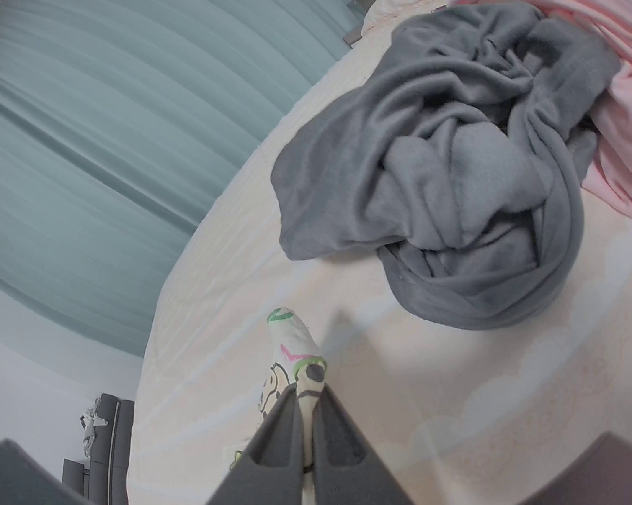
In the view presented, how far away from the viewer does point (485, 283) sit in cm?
7.0

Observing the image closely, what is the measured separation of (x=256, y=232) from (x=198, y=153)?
3.312ft

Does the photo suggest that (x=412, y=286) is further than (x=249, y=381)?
No

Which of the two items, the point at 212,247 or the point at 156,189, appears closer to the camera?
the point at 212,247

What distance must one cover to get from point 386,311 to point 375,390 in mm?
43

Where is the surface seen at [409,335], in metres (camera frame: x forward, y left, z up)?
(0.102, -0.048, -0.041)

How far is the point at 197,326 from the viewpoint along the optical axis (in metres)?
0.320

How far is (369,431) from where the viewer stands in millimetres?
86

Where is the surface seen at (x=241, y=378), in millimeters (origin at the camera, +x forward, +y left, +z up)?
(175, 69, -117)

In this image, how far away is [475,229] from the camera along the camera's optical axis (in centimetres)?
6.9

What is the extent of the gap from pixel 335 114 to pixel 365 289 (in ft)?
0.335

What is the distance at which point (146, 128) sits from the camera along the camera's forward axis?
2.759 ft

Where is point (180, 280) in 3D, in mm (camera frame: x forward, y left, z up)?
(648, 456, -87)

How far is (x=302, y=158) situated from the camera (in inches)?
4.78

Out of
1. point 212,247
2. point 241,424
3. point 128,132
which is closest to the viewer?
point 241,424

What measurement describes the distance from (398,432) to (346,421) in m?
0.042

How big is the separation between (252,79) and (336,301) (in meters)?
1.235

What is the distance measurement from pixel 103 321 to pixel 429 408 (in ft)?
7.418

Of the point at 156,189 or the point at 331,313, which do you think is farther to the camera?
the point at 156,189

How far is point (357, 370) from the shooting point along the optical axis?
110 mm

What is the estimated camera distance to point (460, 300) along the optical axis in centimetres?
7.4

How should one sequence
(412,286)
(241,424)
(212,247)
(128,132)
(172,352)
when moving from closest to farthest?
(412,286)
(241,424)
(172,352)
(212,247)
(128,132)

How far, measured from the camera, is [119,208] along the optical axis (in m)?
0.979
